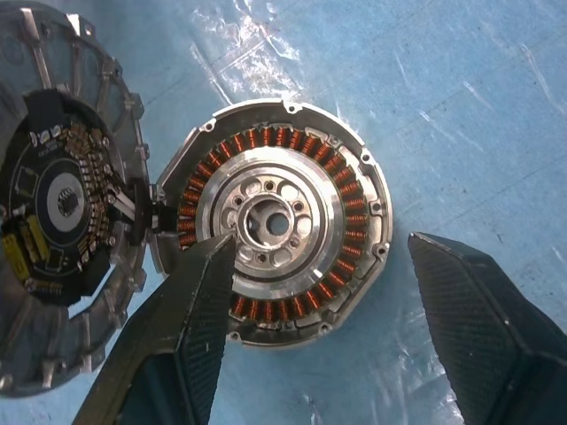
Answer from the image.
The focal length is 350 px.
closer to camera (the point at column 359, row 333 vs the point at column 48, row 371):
the point at column 48, row 371
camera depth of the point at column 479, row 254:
8.1 cm
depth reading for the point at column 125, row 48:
19.3 cm
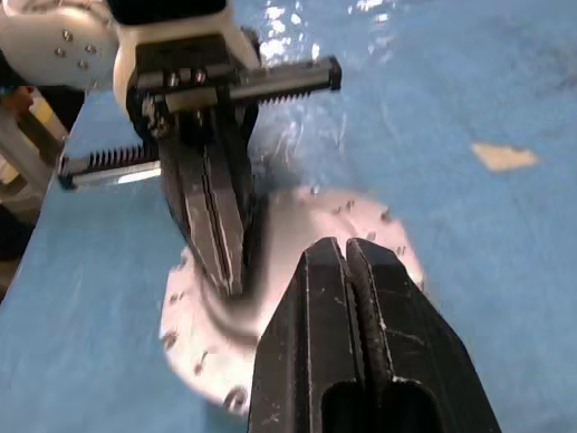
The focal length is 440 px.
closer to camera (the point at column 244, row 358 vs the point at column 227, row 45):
the point at column 244, row 358
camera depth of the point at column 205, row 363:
13.3 cm
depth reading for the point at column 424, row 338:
6.5 cm
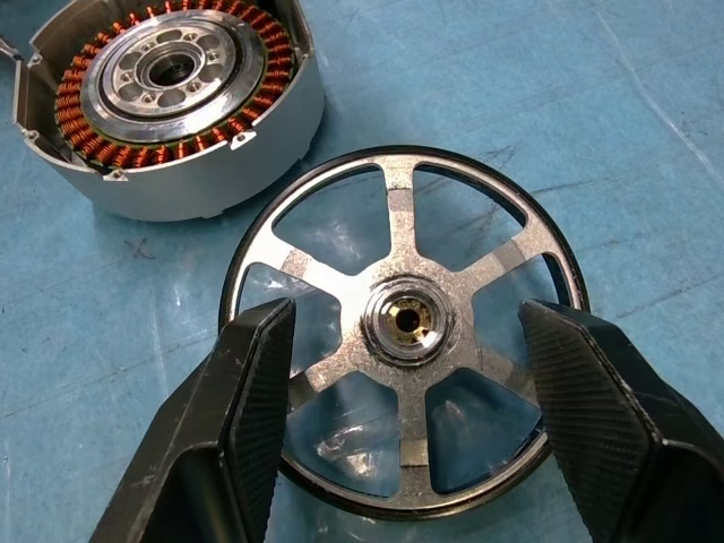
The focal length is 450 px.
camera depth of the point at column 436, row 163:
10.9 cm
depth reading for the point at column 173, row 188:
12.3 cm
